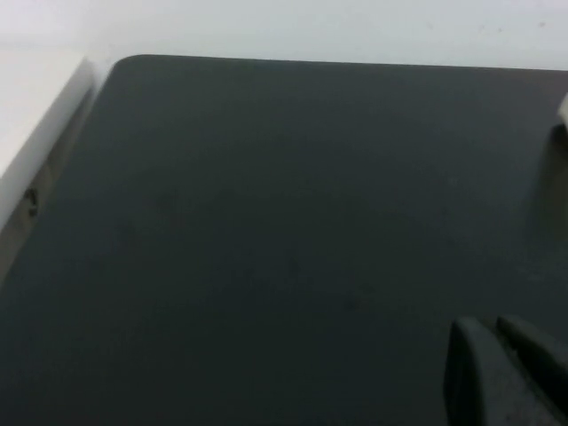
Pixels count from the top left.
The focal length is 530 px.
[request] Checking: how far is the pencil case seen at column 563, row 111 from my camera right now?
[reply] 0.479 m
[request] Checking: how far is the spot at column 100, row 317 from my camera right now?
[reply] 0.296 m
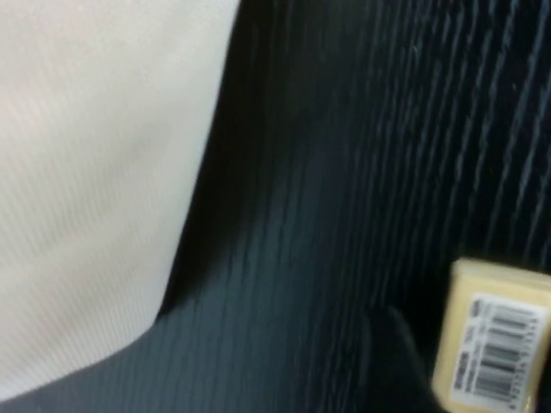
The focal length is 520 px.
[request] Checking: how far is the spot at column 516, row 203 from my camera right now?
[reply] 0.128 m
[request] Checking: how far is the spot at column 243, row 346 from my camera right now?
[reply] 0.158 m
